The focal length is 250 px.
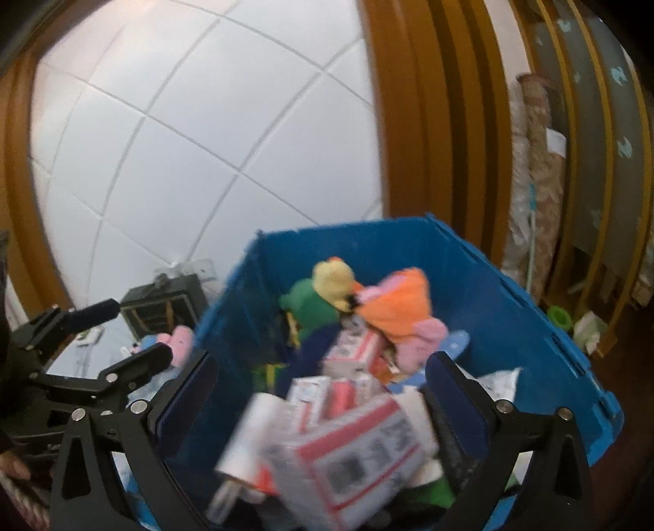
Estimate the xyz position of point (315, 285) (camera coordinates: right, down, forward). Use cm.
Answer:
(-1.2, 1.4, 50.4)

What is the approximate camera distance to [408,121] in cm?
57.9

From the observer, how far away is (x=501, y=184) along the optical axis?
65.1 centimetres

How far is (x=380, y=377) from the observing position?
39.8cm

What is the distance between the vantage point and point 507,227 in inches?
28.64

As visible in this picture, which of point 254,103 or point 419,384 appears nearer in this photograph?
point 419,384

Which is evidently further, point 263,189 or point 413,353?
point 263,189

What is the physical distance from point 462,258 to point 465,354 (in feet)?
0.522

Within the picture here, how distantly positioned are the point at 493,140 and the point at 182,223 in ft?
3.496

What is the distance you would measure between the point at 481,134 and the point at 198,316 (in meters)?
1.015

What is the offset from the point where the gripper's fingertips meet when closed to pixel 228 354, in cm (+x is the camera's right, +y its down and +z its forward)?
(-12.0, 6.0, 16.6)

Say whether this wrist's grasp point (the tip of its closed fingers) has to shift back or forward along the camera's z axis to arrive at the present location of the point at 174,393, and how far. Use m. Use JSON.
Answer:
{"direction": "back", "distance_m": 0.056}

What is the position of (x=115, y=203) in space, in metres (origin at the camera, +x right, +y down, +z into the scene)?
(-0.748, -0.272, 0.660)

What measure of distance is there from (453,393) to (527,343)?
0.751 feet

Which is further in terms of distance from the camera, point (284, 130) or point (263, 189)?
point (263, 189)

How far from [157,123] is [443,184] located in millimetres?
915

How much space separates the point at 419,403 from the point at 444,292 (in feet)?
0.920

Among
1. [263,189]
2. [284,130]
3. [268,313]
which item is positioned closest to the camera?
[268,313]

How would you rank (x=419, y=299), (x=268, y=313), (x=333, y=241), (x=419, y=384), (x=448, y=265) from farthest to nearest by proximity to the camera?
(x=333, y=241)
(x=268, y=313)
(x=448, y=265)
(x=419, y=299)
(x=419, y=384)

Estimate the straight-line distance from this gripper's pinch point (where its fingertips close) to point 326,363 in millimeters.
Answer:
301

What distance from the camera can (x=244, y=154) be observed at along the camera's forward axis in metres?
0.677

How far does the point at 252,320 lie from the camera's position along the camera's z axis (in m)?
0.399

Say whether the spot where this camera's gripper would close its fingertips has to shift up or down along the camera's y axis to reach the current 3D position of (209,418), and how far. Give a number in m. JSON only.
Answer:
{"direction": "down", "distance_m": 0.113}

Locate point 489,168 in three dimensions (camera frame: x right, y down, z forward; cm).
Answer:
(54.3, -35.6, 63.1)

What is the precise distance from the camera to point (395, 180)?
66.4 centimetres

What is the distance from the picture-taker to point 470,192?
0.657 m

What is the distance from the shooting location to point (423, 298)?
1.277ft
